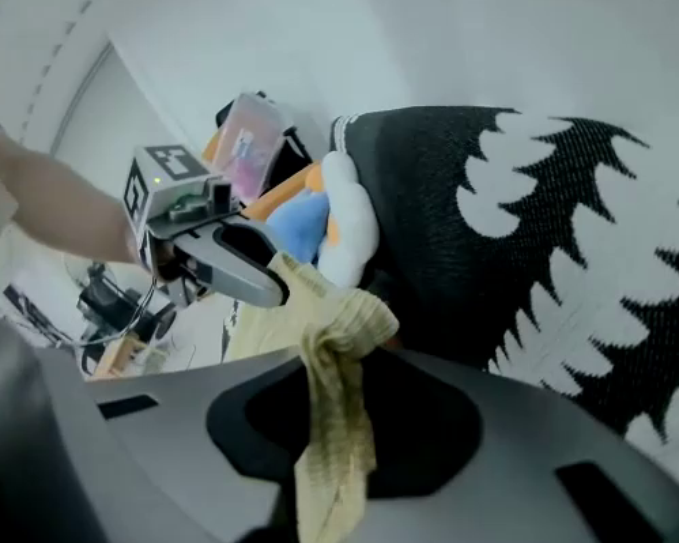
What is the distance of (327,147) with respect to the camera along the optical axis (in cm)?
136.8

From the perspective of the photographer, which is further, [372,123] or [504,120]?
[372,123]

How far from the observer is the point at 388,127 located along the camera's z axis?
0.679 feet

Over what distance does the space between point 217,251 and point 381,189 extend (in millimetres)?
218

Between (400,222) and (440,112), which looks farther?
(400,222)

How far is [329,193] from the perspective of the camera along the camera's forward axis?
0.40 metres

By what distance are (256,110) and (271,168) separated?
1.121ft

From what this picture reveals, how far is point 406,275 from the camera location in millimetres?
292

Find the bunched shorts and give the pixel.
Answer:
(334, 423)

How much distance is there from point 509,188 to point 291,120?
124.5 cm

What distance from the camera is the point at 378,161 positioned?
248mm

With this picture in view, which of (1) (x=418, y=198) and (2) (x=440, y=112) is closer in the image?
(2) (x=440, y=112)

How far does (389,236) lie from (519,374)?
250 mm

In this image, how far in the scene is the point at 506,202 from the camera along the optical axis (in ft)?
0.25

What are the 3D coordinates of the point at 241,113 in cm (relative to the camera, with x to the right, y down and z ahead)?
(-54.0, -81.1, 83.5)

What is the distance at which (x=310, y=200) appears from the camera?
49.0cm

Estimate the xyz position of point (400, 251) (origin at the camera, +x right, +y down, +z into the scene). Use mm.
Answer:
(86, -28, 278)

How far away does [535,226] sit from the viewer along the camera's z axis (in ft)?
0.20
